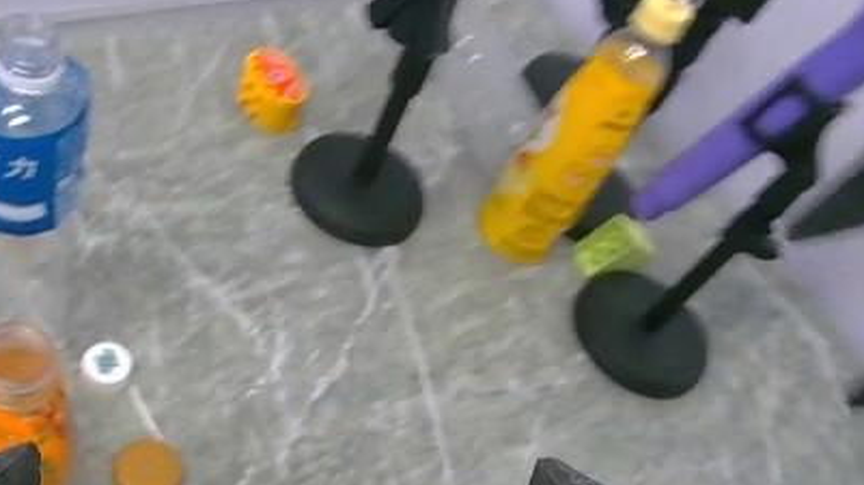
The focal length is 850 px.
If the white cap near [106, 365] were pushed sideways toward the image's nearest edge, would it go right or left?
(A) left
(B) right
A
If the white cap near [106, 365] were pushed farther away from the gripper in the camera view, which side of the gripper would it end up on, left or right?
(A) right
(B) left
B
